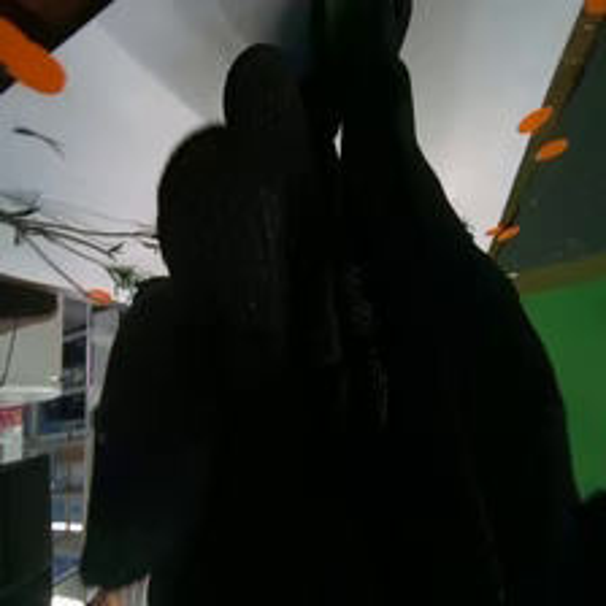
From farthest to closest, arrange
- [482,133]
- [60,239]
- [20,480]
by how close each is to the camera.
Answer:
[20,480] → [60,239] → [482,133]

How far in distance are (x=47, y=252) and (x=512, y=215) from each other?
1.019 feet

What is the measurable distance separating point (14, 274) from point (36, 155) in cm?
11.6

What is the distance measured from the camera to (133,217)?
0.17 metres

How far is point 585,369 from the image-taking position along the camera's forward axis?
45.6 cm

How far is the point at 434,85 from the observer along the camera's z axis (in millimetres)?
117

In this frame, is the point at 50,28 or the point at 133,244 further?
the point at 133,244

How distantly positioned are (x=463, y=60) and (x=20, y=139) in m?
0.17

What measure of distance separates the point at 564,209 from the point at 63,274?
359 mm

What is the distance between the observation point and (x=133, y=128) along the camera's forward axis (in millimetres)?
115

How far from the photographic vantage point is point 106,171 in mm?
134

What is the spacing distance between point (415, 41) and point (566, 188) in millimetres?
160

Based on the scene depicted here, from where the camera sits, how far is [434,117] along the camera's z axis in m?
0.13

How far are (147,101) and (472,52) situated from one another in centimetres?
11.5

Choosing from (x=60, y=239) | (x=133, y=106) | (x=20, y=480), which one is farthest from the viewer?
(x=20, y=480)

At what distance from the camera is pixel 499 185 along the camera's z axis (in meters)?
0.18

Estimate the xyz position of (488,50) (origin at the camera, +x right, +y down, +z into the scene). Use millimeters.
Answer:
(64, -50, 107)

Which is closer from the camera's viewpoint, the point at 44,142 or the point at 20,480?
the point at 44,142

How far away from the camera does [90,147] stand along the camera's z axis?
4.75 inches

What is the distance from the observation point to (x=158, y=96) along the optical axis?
4.13 inches

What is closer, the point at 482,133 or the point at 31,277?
the point at 482,133

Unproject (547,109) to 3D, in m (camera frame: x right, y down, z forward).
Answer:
(0.107, -0.048, 0.134)

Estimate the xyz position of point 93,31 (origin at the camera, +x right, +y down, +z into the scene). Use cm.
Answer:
(-6.0, -4.3, 8.5)
